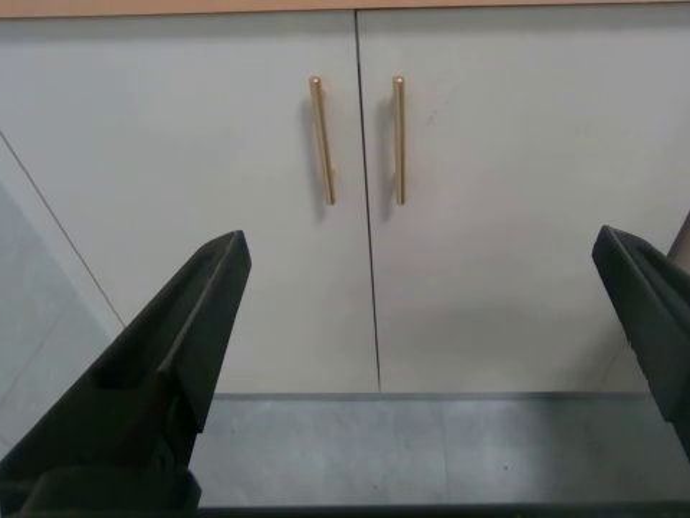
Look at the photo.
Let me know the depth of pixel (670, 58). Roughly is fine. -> approx. 430 mm
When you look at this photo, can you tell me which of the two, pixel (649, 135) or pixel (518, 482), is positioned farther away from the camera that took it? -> pixel (518, 482)
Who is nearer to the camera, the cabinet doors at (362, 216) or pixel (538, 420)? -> the cabinet doors at (362, 216)
